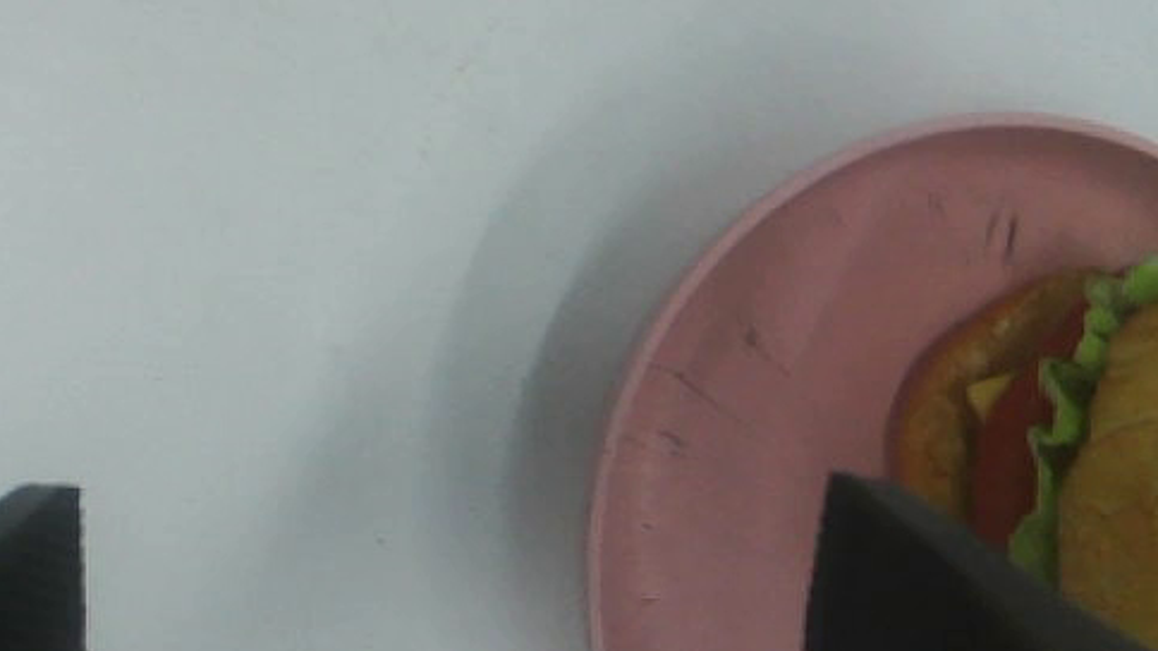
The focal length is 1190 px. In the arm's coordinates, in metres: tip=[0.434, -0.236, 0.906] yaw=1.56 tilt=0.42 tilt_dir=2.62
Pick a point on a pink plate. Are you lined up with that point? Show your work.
Pink plate: at (762, 451)
Going straight down, the gripper lands at: (286, 395)
Error right in the picture ≈ 0.113 m
Error up in the picture ≈ -0.015 m
Picture right, in the arm's axes = (cos(yaw), sin(yaw)) = (cos(1.56), sin(1.56)) = (0.011, 1.000)
Picture up, in the arm's axes = (-sin(yaw), cos(yaw)) = (-1.000, 0.011)
Move = error right × picture right + error up × picture up = 0.113 × (0.011, 1.000) + (-0.015) × (-1.000, 0.011) = (0.016, 0.113) m
Goal = tip + move = (0.434, -0.236) + (0.016, 0.113) = (0.450, -0.123) m
Distance to move = √(0.016² + 0.113²) = 0.114 m
Lined up (within 0.02 m)? 0.114 ≥ 0.02, so no
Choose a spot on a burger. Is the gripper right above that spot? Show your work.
Burger: at (1132, 460)
Going straight down, the gripper lands at: (286, 395)
Error right in the picture ≈ 0.146 m
Error up in the picture ≈ -0.005 m
Picture right, in the arm's axes = (cos(yaw), sin(yaw)) = (cos(1.56), sin(1.56)) = (0.011, 1.000)
Picture up, in the arm's axes = (-sin(yaw), cos(yaw)) = (-1.000, 0.011)
Move = error right × picture right + error up × picture up = 0.146 × (0.011, 1.000) + (-0.005) × (-1.000, 0.011) = (0.007, 0.146) m
Goal = tip + move = (0.434, -0.236) + (0.007, 0.146) = (0.441, -0.090) m
Distance to move = √(0.007² + 0.146²) = 0.146 m
Lined up (within 0.02 m)? 0.146 ≥ 0.02, so no
